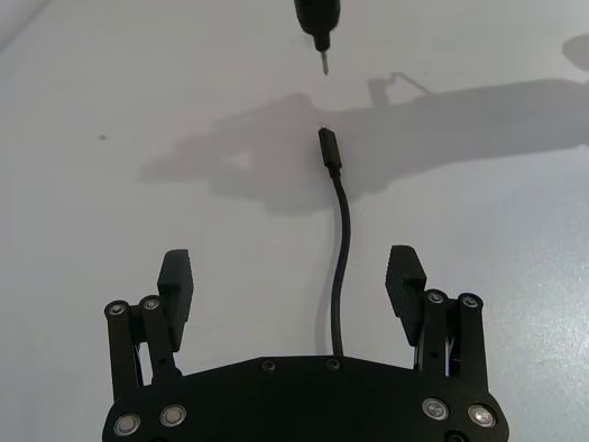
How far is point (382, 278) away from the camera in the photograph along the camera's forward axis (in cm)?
24.7

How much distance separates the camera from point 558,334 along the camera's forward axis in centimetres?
21.5

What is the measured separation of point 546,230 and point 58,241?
0.308 m

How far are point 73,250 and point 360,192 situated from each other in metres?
0.197

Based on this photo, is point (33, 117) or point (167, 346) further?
point (33, 117)

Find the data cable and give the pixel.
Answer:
(342, 246)

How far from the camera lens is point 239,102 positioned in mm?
349

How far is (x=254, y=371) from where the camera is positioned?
0.115m

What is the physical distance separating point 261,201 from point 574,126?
0.202 meters

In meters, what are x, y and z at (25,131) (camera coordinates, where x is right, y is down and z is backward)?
(-0.234, -0.078, -0.373)

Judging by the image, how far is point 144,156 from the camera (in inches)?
13.08

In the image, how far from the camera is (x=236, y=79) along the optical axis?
0.365 meters

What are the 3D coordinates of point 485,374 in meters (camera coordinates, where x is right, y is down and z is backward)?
(0.057, 0.046, -0.132)

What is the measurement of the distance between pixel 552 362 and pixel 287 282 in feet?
0.450

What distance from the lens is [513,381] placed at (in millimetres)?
206

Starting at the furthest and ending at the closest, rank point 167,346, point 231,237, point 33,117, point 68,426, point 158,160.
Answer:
1. point 33,117
2. point 158,160
3. point 231,237
4. point 68,426
5. point 167,346

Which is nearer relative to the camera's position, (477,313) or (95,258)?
(477,313)

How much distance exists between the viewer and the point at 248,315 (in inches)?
9.76
